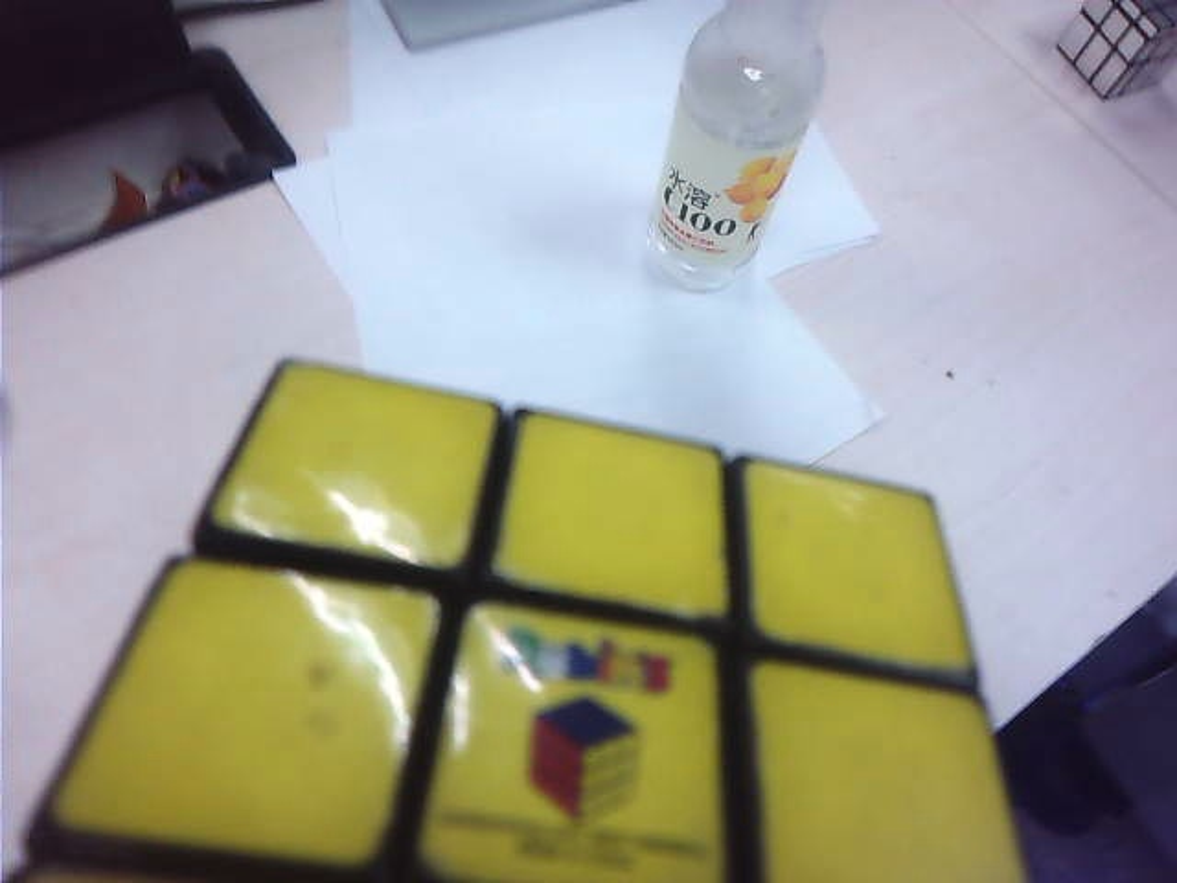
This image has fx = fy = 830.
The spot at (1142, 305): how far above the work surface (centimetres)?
About 0.0 centimetres
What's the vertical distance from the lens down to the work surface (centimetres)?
About 38.2 centimetres
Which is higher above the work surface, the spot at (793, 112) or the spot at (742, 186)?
The spot at (793, 112)
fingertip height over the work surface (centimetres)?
About 28.0 centimetres
